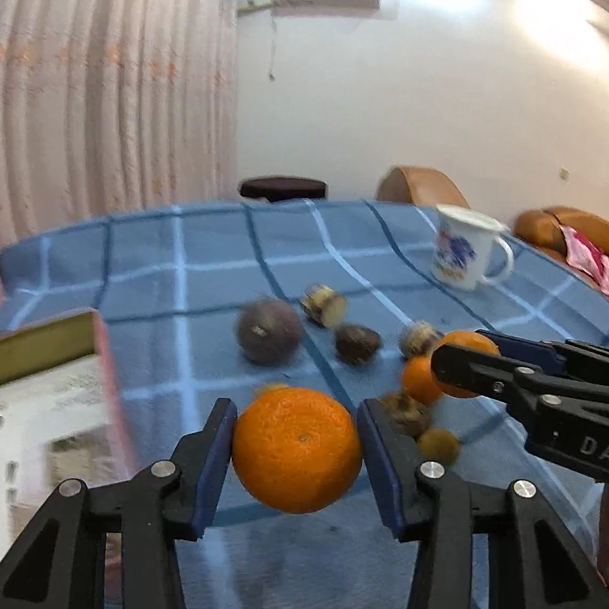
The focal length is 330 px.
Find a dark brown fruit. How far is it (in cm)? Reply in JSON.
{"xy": [357, 344], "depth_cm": 24.5}
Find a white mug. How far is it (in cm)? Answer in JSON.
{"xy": [465, 256], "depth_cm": 36.7}
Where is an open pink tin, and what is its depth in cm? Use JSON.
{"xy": [26, 434], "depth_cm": 16.1}
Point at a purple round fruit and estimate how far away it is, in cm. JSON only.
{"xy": [268, 330], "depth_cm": 22.3}
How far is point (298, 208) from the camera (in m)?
0.478
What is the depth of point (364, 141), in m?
2.202
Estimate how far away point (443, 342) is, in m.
0.155
